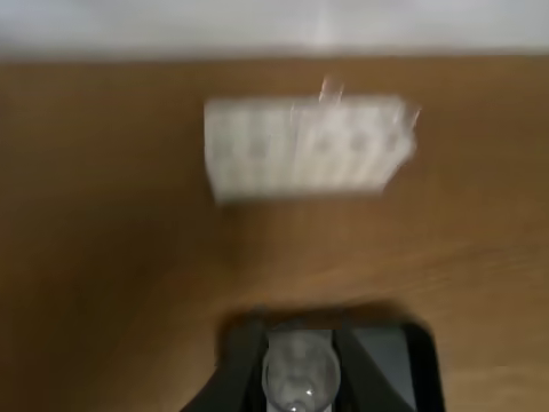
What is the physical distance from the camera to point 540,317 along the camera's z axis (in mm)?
360

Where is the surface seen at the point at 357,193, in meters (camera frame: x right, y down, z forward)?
(0.090, -0.013, 0.397)

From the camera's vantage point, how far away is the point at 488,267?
375 mm

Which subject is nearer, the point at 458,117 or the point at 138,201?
the point at 138,201

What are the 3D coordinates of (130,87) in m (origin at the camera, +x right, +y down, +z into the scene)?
(-0.161, -0.133, 0.428)

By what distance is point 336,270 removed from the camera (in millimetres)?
367

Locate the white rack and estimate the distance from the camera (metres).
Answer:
(308, 144), 0.316 metres

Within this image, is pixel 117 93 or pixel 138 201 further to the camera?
pixel 117 93

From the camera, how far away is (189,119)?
417 millimetres

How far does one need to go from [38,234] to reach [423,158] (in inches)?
16.08

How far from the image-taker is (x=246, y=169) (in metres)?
0.343

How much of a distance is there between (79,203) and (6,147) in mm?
101

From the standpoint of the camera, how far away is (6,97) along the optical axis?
0.416 metres

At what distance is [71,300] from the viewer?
34.8 centimetres

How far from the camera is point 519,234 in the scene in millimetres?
390

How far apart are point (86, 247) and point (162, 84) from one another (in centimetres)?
19.8

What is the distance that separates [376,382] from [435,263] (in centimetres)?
34.3

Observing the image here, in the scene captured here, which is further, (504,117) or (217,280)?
(504,117)
